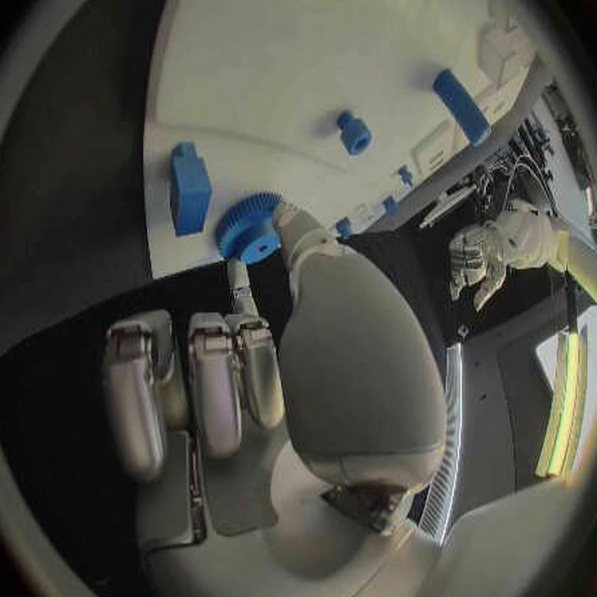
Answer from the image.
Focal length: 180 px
Input: Depth of the point at x=254, y=248 from the viewer in centimeters?
Output: The point at x=254, y=248 sits about 12.3 centimetres away.
Input: From this vantage point, how far off is the blue gear at x=249, y=228 in centimeters?
Output: 11.2 centimetres or so.
Input: How much distance separates the camera from the blue block at x=192, y=188 in centimeters?
Output: 5.1 centimetres from the camera.
Input: What's the distance to the point at x=280, y=151 from the camera position in centimeters?
Output: 7.5 centimetres from the camera.
Input: Let me check the distance from the blue gear at x=249, y=228 to the blue block at x=192, y=188. In centimeters, please.
Output: Approximately 6.2 centimetres.
Input: For the point at x=281, y=180 and the point at x=229, y=105, whose distance to the camera is larger?
Output: The more distant is the point at x=281, y=180.
Input: Distance of the point at x=264, y=242 from the lens in centimeters?
Output: Around 12.4 centimetres.
Input: Give me the depth of the point at x=283, y=98. In centimeters, please.
Output: Depth: 4.9 centimetres.
